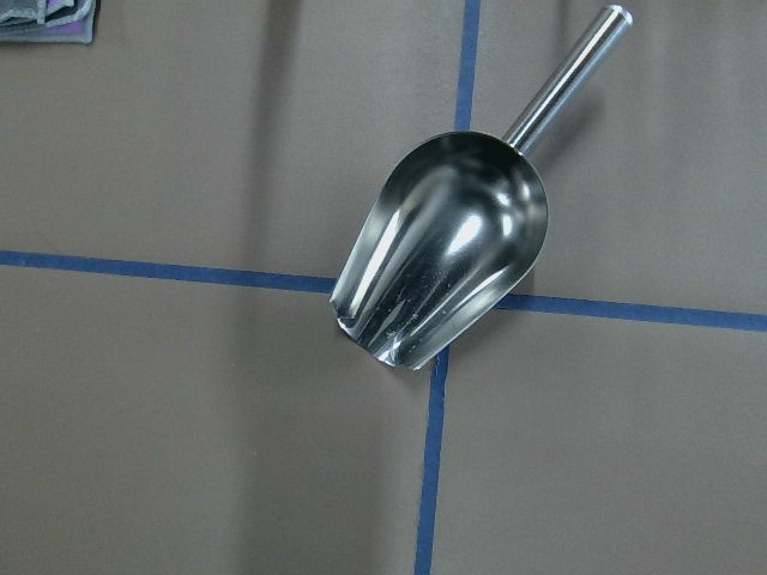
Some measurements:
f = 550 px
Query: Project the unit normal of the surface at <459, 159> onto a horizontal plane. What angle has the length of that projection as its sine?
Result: 33°
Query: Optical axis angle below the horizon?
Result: 83°
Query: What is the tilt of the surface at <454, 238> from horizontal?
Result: 10°
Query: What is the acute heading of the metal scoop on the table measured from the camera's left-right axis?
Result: 45°
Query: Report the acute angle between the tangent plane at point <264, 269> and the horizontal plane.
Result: 0°
